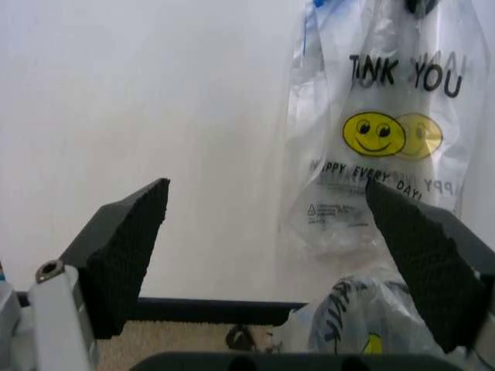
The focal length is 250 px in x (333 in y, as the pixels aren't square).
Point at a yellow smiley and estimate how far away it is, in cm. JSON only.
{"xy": [372, 133], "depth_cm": 44.9}
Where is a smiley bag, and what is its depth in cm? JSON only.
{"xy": [406, 63], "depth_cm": 40.8}
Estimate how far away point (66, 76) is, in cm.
43.8
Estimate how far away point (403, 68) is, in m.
0.41
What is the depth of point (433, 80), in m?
0.38
